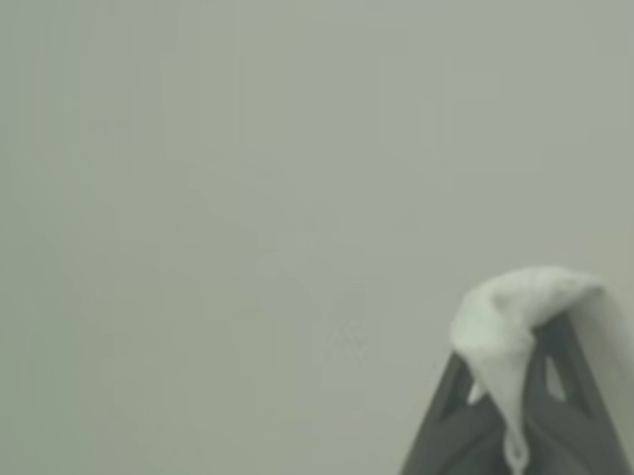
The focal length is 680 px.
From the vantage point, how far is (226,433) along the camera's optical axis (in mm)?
374

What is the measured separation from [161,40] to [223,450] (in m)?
0.214

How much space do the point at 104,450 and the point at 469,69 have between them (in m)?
0.270

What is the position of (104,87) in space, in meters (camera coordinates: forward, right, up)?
(0.391, -0.102, 0.076)

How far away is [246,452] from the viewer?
1.221ft

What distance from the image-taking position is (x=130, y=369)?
1.240 ft

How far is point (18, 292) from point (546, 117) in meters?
0.283

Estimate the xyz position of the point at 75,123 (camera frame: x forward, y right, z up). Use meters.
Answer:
(0.391, -0.115, 0.057)

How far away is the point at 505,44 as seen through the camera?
36.4 cm

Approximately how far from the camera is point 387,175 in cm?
36.9

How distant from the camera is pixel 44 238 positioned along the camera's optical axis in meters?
0.388

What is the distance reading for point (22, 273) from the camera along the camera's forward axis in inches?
15.28

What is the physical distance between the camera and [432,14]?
371 mm

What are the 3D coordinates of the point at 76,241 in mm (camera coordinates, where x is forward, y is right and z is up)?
(386, -114, -3)

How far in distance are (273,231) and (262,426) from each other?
0.102 m

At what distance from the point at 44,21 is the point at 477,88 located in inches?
8.71

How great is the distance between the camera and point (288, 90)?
376mm

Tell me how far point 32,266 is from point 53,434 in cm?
8.4
